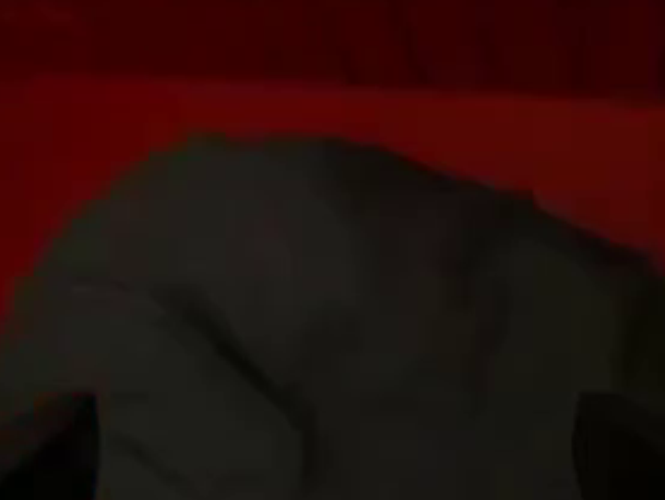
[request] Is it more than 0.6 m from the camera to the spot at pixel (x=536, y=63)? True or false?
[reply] False
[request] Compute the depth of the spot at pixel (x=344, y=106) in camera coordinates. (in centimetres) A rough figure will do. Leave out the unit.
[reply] 37
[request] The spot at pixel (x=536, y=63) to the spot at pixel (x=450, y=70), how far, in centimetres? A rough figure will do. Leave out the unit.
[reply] 4
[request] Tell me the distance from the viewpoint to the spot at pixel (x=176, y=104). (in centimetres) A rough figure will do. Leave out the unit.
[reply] 41
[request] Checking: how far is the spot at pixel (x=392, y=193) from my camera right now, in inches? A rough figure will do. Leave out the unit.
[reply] 11
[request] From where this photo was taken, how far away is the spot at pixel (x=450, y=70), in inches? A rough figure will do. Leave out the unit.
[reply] 13
